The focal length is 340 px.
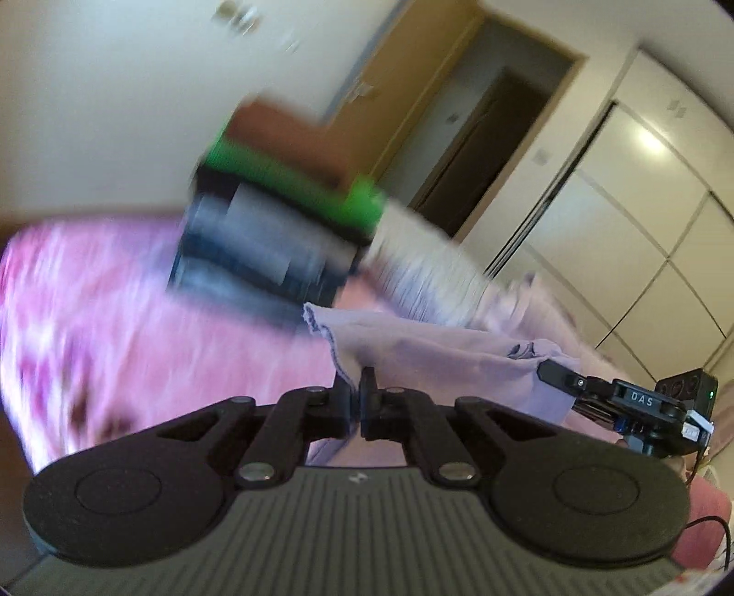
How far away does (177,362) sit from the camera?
408 mm

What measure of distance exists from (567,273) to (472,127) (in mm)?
2113

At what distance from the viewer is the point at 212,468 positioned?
0.059 meters

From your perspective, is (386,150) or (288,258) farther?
(386,150)

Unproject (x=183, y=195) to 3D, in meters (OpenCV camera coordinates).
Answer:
(-0.903, -0.500, 1.541)

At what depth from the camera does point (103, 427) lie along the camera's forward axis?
274 mm

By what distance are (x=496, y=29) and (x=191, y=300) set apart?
3077 millimetres

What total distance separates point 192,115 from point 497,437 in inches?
64.39

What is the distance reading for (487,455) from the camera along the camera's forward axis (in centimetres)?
6.7

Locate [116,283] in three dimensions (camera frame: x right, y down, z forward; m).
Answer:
(-0.371, -0.013, 0.426)

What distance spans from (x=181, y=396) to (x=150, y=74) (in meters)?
1.279

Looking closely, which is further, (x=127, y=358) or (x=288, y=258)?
(x=288, y=258)

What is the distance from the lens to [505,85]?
8.902 feet

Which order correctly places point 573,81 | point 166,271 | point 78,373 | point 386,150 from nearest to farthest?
1. point 78,373
2. point 166,271
3. point 573,81
4. point 386,150

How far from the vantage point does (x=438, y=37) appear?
184.2cm

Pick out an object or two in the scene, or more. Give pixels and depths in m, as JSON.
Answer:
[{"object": "pink blanket", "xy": [115, 321], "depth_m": 0.381}]

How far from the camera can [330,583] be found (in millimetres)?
34

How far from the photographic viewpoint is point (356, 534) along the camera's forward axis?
0.043 metres
